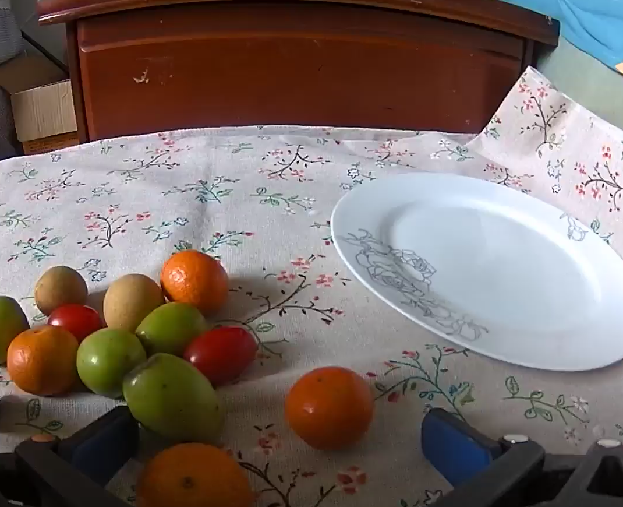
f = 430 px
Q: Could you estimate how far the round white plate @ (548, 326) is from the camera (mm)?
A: The depth is 204 millimetres.
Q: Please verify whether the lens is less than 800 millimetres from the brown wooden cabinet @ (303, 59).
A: Yes
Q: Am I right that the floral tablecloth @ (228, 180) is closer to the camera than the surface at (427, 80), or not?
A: Yes
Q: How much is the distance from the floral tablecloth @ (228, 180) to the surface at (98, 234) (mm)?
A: Looks like 111 millimetres.
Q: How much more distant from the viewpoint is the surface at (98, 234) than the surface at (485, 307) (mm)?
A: By about 49 millimetres.
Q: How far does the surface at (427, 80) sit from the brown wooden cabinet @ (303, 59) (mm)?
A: Somewhere around 122 millimetres.
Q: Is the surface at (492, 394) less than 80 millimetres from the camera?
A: No
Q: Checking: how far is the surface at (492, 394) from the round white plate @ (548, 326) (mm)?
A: The distance is about 64 millimetres.
